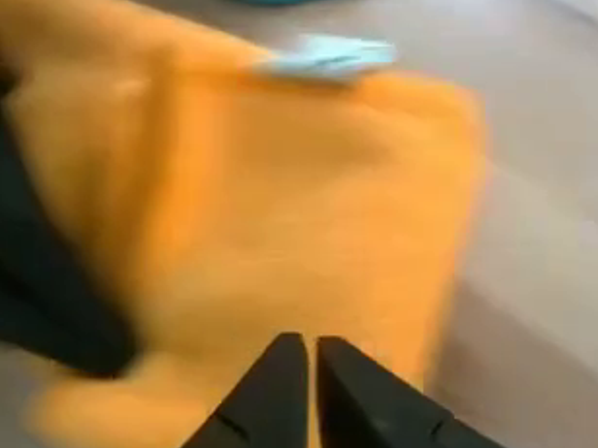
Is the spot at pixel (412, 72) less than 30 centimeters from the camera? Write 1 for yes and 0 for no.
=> 1
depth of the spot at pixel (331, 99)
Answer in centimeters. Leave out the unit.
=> 14.9
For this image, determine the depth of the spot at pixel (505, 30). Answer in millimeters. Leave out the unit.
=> 191
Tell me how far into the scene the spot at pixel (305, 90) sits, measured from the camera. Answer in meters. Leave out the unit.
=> 0.151
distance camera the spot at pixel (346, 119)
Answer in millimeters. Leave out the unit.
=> 147
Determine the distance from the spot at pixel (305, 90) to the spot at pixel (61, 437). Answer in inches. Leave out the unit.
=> 3.8
